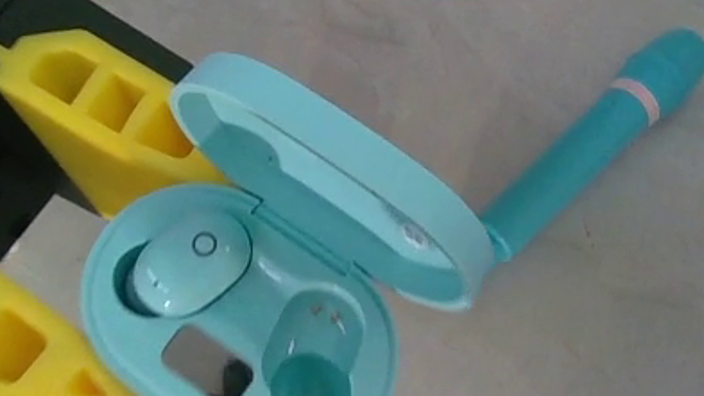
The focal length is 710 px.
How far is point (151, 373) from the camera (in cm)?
11.9
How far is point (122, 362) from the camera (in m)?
0.119
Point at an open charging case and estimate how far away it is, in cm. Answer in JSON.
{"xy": [251, 319], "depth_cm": 12.4}
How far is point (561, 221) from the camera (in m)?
0.436
